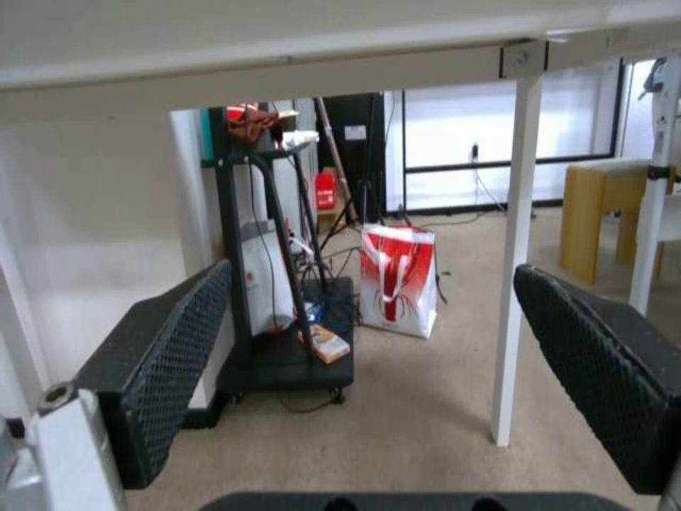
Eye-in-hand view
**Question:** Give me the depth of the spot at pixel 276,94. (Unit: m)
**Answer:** 0.687 m

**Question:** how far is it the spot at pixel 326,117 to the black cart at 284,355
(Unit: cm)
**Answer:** 191.7 cm

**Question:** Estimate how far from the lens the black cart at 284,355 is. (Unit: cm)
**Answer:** 115.4 cm

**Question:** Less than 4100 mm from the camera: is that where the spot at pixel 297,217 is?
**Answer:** Yes

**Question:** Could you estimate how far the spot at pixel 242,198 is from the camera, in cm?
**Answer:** 124.3 cm

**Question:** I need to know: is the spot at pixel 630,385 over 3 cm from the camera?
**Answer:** Yes

